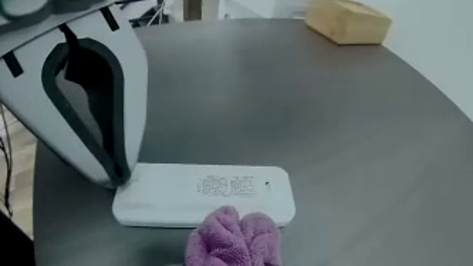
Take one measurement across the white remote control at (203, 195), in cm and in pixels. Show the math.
Actual span ≈ 12.6 cm
Opposite edges: (115, 195), (291, 195)
Apparent span = 291 - 115 = 176 px
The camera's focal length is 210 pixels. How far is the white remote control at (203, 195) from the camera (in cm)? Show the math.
Distance from the camera = focal length · actual span / apparent span = 210 · 12.6 / 176 = 15.0 cm
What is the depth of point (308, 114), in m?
0.244
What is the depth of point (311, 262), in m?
0.143
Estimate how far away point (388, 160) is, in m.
0.215
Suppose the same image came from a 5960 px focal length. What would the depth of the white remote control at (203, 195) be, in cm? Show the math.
Distance from the camera = focal length · actual span / apparent span = 5960 · 12.6 / 176 = 426.7 cm
